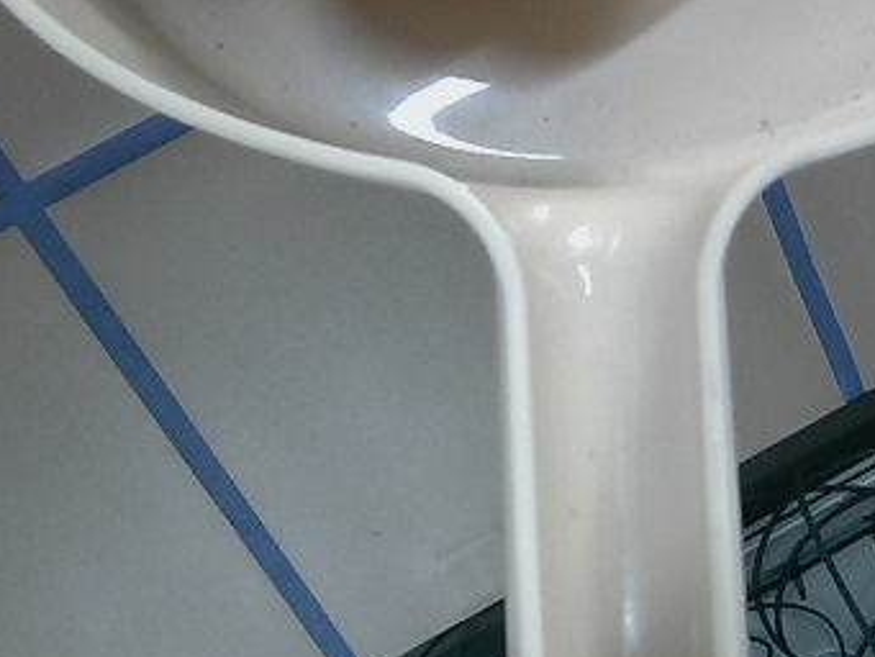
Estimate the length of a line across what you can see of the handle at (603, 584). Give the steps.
Real size ≈ 2.8 cm
Opposite edges: (509, 588), (740, 579)
Apparent size = √((740 - 509)² + (588 - 579)²) = 231 px
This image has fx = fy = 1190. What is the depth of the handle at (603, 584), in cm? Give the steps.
Distance from the camera = focal length · real size / apparent size = 1190 · 2.8 / 231 = 14.4 cm
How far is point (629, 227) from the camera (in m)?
0.155
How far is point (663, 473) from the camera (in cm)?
14.8
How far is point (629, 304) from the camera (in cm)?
15.3
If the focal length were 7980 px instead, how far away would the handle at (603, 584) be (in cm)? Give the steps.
Distance from the camera = focal length · real size / apparent size = 7980 · 2.8 / 231 = 96.7 cm
